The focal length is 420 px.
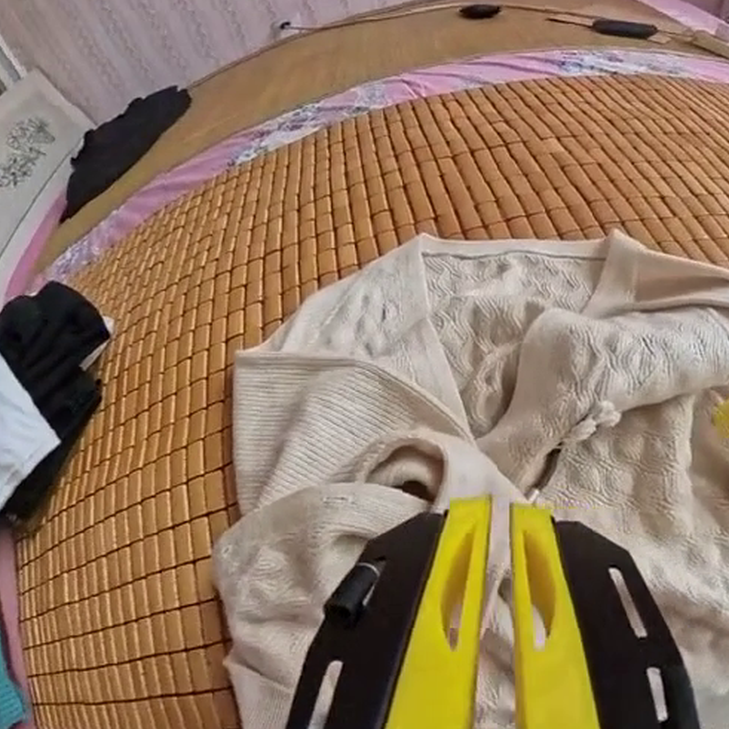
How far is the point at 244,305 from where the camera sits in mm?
523

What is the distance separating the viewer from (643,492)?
23.4cm

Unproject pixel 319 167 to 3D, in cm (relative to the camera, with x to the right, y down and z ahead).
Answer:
(-8.3, -30.5, 64.6)

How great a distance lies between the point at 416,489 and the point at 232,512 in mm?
202

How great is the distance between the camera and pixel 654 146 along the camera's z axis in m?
0.47

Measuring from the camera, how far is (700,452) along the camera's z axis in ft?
0.75

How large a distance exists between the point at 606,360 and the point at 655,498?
105mm

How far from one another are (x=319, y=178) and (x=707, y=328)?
550 millimetres

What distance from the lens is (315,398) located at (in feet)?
1.09

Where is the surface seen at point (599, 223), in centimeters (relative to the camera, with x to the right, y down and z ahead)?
(23.7, -17.0, 40.8)

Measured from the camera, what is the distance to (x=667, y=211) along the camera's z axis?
0.39 meters

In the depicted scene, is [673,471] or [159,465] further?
[159,465]

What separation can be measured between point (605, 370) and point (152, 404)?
19.20 inches

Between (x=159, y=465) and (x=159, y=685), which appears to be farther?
(x=159, y=465)

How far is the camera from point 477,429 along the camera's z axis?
0.30 meters

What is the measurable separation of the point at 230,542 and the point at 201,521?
0.10 meters

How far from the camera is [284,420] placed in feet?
1.19

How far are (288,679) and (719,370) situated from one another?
36.1 centimetres

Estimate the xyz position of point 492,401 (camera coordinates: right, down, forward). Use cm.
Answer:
(9.8, 2.7, 31.4)

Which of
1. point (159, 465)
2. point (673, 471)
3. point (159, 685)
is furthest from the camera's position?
point (159, 465)

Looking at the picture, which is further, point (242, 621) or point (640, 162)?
point (640, 162)

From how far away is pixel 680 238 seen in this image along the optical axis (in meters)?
0.37

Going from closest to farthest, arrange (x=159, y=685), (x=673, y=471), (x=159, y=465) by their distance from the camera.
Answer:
(x=673, y=471) < (x=159, y=685) < (x=159, y=465)
